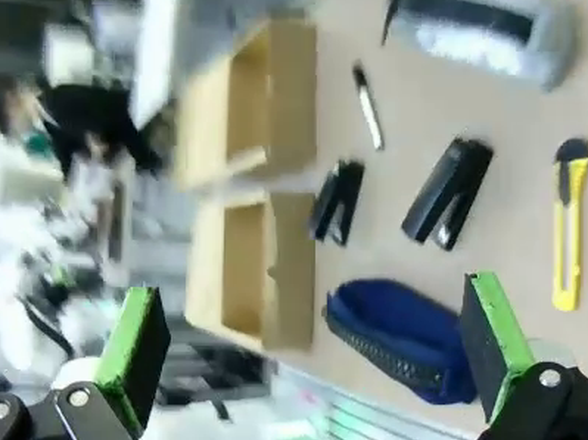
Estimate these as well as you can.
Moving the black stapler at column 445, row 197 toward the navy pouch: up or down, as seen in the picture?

Down

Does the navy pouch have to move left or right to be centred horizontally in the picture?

Left

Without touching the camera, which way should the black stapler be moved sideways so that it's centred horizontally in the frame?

Left

